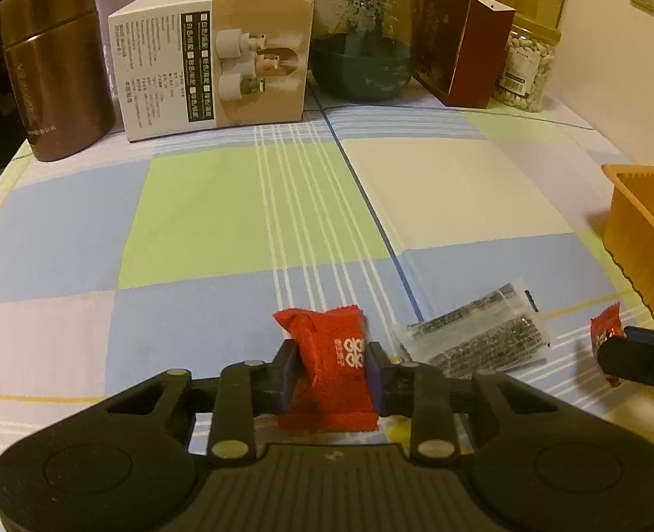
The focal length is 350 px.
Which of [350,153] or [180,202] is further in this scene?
[350,153]

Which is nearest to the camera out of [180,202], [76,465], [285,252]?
[76,465]

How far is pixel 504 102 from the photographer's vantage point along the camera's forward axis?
1.377 feet

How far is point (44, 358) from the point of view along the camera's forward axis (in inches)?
5.90

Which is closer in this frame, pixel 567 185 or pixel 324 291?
pixel 324 291

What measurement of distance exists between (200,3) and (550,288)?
34.8cm

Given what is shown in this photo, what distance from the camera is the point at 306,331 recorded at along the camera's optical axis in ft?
0.50

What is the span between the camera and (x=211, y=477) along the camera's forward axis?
5.2cm

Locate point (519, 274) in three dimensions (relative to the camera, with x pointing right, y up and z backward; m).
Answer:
(0.132, -0.006, -0.216)

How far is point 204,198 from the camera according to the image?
24.7 cm

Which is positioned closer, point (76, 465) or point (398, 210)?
point (76, 465)

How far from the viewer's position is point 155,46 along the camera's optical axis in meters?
0.23

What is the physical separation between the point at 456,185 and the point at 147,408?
0.896 feet

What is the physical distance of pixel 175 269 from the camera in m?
0.20

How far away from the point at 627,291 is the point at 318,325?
253mm

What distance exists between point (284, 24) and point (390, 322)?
0.845ft

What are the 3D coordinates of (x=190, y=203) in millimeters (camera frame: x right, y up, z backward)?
(-100, 45, -242)

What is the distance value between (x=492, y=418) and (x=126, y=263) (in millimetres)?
216

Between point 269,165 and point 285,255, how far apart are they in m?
0.10

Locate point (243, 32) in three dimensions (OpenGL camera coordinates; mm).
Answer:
(-72, 199, -248)

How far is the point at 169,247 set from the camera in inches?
8.40

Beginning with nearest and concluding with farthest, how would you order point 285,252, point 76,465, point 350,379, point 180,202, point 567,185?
point 76,465 < point 350,379 < point 285,252 < point 180,202 < point 567,185

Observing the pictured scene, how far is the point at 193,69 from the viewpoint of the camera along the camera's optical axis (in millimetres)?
260
